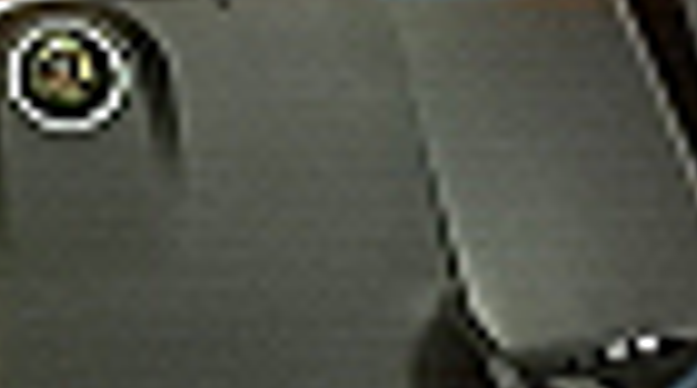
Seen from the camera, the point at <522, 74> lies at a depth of 53.5 cm.
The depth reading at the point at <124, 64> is 44.1 cm.
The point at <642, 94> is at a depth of 54.8 cm.
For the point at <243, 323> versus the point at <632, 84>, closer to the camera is the point at <243, 323>.
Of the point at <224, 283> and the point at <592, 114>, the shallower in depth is the point at <224, 283>.
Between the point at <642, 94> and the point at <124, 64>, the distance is 30.8 cm.
